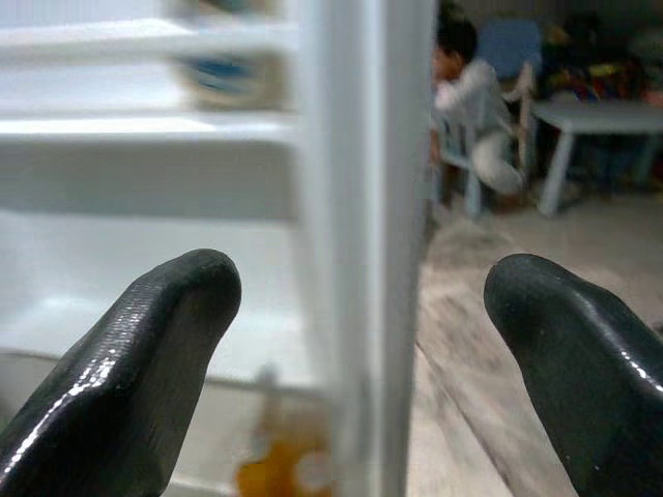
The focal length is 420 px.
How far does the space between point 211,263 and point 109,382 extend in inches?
1.58

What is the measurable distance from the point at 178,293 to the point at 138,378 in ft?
0.058

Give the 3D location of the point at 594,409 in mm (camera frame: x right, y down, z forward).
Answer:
(42, 26, 69)

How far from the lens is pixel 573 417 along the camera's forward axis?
0.074 meters

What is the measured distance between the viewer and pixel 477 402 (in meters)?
1.093

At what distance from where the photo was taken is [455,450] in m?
0.980

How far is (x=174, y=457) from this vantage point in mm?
68

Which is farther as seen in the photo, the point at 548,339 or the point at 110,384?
the point at 548,339

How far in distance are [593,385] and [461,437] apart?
106.5 centimetres

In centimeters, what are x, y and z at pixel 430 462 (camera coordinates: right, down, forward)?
(21.9, 48.8, 95.7)

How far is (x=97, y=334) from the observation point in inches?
2.59

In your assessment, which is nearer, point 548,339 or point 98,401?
point 98,401

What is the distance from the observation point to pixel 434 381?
3.779 feet

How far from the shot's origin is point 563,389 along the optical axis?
0.252 feet

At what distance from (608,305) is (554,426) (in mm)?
26

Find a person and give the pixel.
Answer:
(470, 94)

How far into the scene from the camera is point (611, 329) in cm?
6.8
